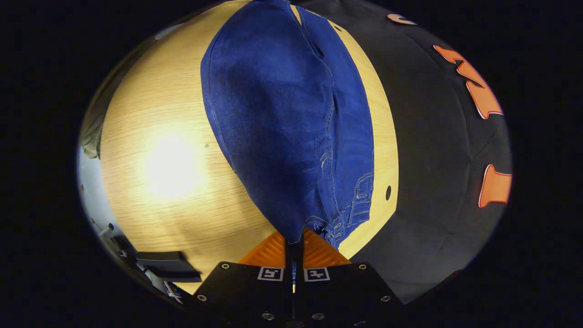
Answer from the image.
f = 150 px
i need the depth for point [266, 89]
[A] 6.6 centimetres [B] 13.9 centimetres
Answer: [B]
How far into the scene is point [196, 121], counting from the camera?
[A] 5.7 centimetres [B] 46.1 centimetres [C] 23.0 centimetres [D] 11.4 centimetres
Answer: [D]
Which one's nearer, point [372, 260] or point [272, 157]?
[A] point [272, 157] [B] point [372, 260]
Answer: [A]
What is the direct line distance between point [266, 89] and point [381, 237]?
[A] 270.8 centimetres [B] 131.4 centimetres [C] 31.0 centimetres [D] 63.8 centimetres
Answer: [D]
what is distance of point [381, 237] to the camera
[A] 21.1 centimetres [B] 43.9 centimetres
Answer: [B]
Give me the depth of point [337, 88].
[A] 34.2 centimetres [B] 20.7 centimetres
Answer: [B]
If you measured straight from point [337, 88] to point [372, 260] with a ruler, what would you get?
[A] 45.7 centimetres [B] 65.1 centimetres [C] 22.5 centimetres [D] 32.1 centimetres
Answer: [B]
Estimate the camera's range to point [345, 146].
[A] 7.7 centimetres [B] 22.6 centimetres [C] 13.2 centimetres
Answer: [B]
